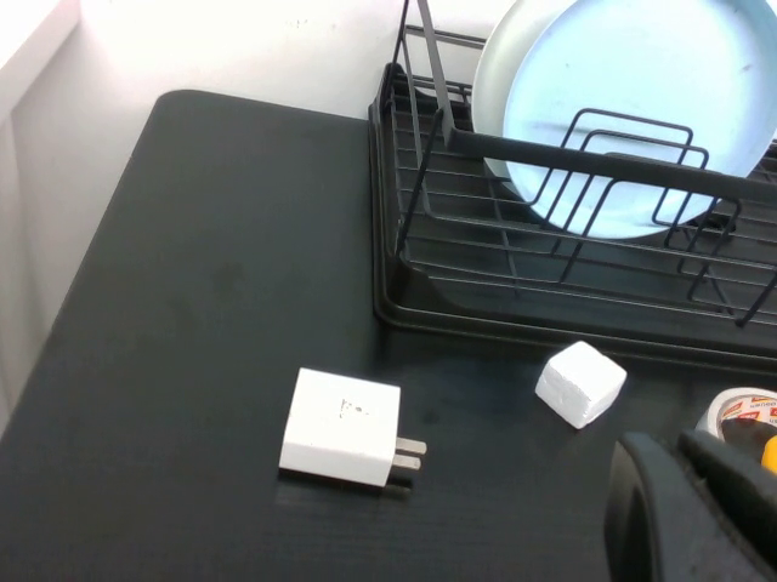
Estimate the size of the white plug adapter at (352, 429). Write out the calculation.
True size ≈ 6.9 cm
Opposite edges: (287, 417), (424, 444)
Size in pixels = √((424 − 287)² + (444 − 417)²) = 140 px
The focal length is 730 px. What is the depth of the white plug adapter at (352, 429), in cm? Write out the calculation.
Depth = focal length × true size ÷ size in pixels = 730 × 6.9 ÷ 140 = 36.0 cm
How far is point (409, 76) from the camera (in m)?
0.578
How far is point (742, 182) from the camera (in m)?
0.390
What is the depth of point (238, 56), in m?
0.645
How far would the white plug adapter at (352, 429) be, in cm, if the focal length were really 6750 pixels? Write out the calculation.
Depth = focal length × true size ÷ size in pixels = 6750 × 6.9 ÷ 140 = 332.7 cm
